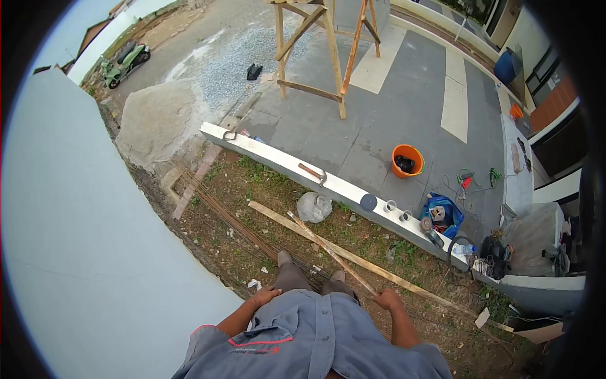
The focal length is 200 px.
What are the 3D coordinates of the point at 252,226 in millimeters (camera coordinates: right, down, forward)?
(-355, 202, 1503)

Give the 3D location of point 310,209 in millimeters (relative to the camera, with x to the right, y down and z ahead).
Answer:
(86, 54, 1354)

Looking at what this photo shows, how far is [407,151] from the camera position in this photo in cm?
141.6

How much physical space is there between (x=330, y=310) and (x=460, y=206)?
187.0cm

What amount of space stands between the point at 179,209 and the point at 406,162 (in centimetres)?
209.5

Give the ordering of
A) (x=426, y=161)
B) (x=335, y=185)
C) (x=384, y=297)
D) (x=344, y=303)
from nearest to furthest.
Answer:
(x=344, y=303), (x=384, y=297), (x=335, y=185), (x=426, y=161)

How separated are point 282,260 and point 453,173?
181.0 centimetres

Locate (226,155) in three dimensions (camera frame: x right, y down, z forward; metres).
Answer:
(-0.645, -0.412, 1.657)

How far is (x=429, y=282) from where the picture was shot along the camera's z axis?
4.190 feet

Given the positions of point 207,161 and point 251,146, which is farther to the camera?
point 207,161

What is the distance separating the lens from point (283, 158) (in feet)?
4.426

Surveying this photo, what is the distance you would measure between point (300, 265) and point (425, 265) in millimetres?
1073

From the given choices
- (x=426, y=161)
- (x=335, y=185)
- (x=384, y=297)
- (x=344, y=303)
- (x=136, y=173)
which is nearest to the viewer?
(x=344, y=303)

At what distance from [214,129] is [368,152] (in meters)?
1.389

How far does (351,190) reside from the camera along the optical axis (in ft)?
3.996

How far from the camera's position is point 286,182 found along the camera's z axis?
154.2 cm

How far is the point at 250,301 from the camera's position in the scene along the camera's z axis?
56.7cm

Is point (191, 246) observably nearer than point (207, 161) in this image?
Yes

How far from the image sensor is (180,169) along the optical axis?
197.0 cm

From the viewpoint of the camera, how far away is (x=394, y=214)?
112.8 centimetres

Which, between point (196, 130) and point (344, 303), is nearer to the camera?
point (344, 303)

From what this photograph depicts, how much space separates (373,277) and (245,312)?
1.153 meters

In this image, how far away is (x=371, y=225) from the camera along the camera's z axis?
1.451 meters
